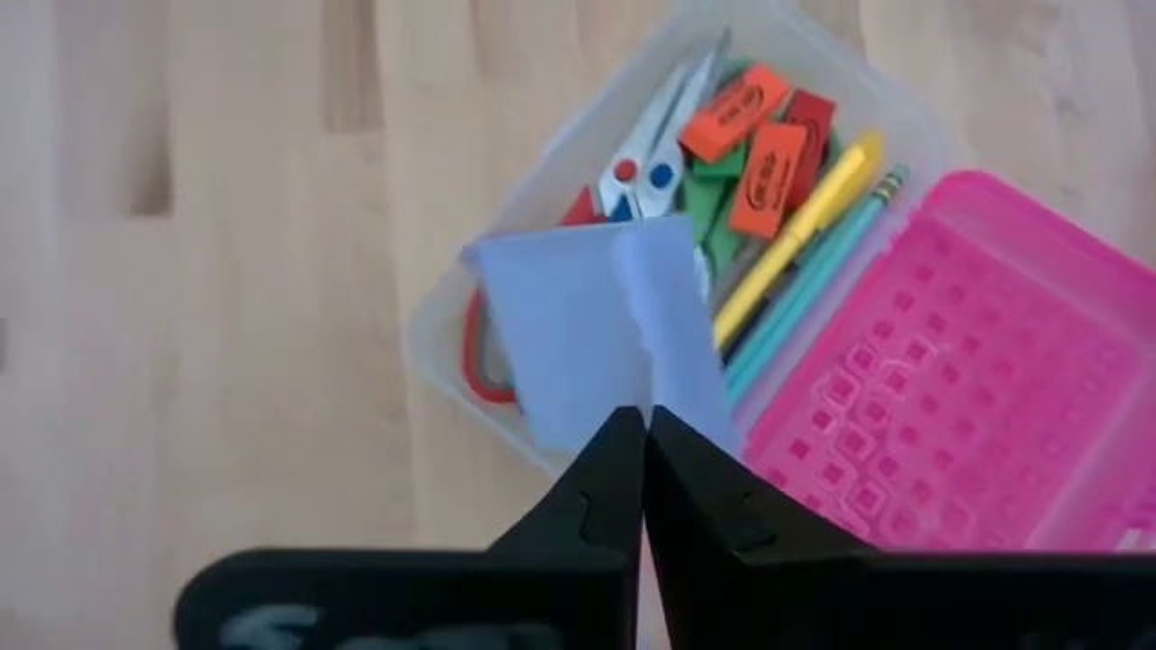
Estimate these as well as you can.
Sanity check: how long is the orange eraser at (748, 98) really?
4.9 cm.
